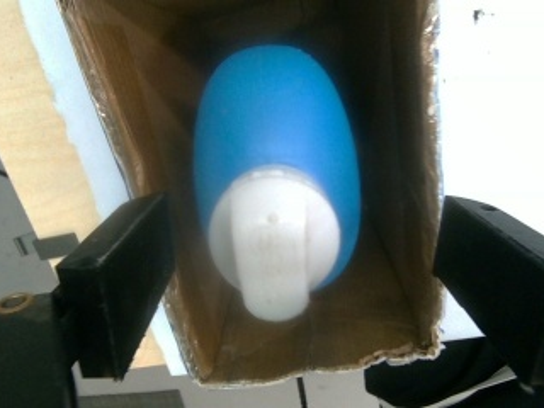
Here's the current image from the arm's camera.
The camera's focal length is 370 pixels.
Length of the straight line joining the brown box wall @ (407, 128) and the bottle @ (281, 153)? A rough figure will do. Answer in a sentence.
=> The vector from the brown box wall @ (407, 128) to the bottle @ (281, 153) has a length of 0.05 m.
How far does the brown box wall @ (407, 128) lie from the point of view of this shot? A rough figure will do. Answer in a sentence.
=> From the viewpoint of this photo, the brown box wall @ (407, 128) is 0.12 m away.
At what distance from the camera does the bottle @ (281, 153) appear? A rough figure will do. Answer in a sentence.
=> From where the picture was taken, the bottle @ (281, 153) is about 0.10 m away.
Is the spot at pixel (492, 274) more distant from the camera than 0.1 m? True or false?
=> false
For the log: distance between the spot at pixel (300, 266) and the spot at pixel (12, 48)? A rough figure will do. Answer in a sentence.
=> A string stretched from the spot at pixel (300, 266) to the spot at pixel (12, 48) would measure 0.33 m.
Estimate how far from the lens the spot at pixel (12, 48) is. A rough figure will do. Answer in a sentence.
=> The camera sees the spot at pixel (12, 48) at a depth of 0.29 m.
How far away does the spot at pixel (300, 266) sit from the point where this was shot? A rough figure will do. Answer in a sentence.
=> The depth of the spot at pixel (300, 266) is 0.08 m.
